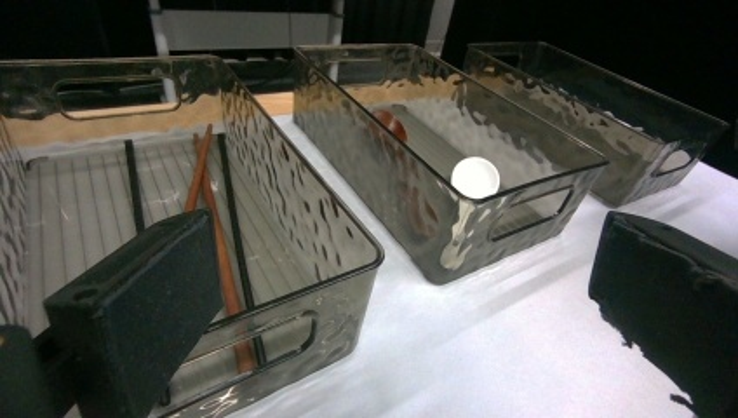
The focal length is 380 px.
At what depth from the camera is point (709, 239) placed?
363 mm

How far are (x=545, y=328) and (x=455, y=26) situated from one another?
1.473 meters

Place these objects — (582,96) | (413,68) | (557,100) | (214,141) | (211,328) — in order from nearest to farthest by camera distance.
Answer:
1. (211,328)
2. (214,141)
3. (557,100)
4. (413,68)
5. (582,96)

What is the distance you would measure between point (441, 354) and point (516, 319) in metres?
0.064

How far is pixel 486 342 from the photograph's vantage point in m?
0.234

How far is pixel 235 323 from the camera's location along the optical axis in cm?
13.3

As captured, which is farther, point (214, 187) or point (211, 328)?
point (214, 187)

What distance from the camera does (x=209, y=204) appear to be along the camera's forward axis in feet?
0.916

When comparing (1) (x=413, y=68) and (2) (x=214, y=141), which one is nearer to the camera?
(2) (x=214, y=141)

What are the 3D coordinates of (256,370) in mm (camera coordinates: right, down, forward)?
(-49, 70, 165)

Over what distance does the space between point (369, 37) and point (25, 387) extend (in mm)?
2539

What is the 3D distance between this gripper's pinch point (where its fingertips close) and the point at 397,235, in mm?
171

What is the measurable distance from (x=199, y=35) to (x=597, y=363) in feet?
5.529

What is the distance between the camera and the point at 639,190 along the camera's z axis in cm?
37.7

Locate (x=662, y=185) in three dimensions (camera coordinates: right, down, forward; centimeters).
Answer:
(32.0, -2.6, 40.9)

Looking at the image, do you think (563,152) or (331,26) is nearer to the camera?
(563,152)

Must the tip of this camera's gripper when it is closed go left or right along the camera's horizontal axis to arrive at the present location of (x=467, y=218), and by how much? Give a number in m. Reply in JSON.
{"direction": "right", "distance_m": 0.048}

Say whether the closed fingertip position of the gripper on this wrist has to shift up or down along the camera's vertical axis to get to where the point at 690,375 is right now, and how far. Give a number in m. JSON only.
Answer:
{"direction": "down", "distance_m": 0.020}

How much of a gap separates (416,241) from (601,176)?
238mm

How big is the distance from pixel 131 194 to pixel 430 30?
2.757 meters

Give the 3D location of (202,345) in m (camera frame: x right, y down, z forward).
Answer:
(-0.058, 0.047, 0.131)

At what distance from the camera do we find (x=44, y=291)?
212mm

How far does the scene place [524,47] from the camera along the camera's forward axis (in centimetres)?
53.5

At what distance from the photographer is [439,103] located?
16.72 inches

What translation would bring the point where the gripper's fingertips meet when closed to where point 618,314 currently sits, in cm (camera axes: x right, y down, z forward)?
(4.2, 1.4, -3.7)

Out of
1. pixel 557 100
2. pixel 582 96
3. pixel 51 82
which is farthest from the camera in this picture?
pixel 582 96

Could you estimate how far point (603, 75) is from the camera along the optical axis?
1.599 ft
